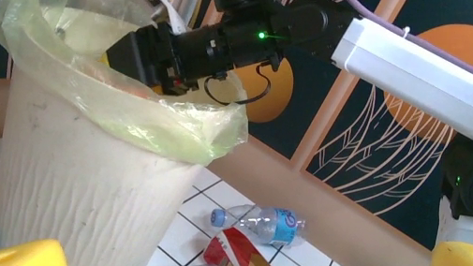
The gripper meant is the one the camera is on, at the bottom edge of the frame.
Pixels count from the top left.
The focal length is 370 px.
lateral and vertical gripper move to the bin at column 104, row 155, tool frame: left by 0.13 m; down by 0.11 m
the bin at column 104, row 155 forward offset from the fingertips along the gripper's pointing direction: 0.23 m
